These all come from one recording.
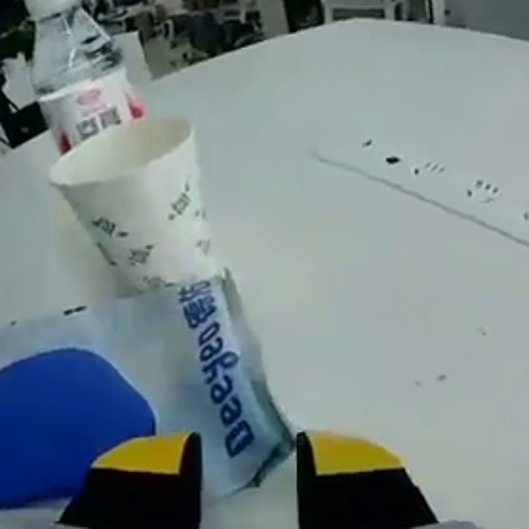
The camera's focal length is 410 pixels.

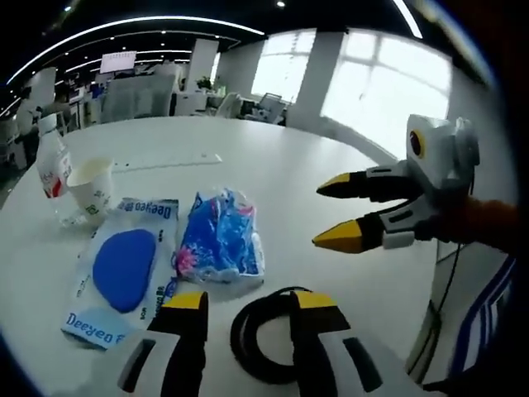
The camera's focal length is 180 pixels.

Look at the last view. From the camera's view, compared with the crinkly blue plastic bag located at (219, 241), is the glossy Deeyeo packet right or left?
Left.
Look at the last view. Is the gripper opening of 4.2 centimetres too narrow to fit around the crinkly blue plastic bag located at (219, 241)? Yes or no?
Yes.
